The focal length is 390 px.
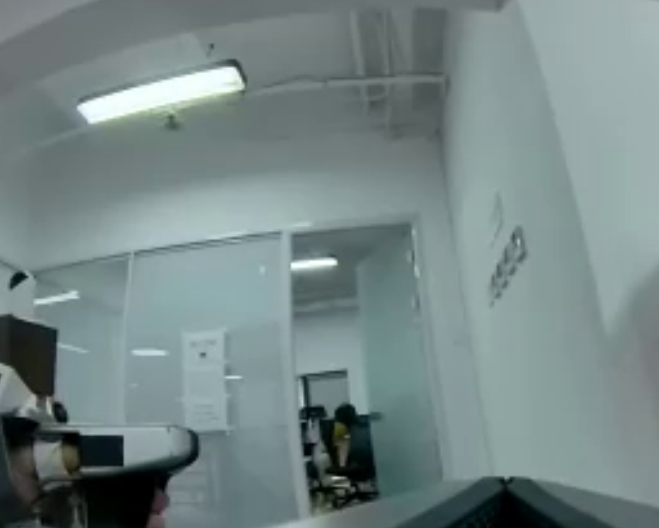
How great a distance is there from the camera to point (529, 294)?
91.5 centimetres

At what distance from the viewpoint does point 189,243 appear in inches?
121.95

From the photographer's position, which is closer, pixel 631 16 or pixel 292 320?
pixel 631 16

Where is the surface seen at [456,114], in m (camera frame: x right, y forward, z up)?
(0.620, 1.955, 0.811)

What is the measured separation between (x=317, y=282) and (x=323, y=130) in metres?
1.311

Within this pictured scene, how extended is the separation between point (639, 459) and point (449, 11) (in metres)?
2.505

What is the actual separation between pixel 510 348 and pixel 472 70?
3.754 feet

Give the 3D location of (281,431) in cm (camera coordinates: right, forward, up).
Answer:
(-34.6, 245.9, -102.1)

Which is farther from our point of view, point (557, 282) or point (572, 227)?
point (557, 282)

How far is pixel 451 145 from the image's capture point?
88.86 inches

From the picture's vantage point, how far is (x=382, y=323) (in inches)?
114.90

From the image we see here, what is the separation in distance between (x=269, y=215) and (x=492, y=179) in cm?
205.8

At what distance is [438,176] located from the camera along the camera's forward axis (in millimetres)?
2769

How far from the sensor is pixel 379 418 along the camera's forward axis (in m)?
2.844

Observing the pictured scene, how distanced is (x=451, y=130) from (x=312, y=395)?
3538 mm

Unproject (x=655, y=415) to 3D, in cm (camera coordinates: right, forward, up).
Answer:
(48.7, 42.8, -24.7)

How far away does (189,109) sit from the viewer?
3.365 metres

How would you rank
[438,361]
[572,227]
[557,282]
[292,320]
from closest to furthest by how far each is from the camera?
[572,227]
[557,282]
[438,361]
[292,320]

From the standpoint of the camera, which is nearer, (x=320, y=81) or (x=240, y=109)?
(x=320, y=81)

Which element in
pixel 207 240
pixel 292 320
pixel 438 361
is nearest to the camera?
pixel 438 361

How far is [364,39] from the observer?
2559 mm

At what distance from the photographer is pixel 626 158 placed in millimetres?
595

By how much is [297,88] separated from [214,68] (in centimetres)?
49.2
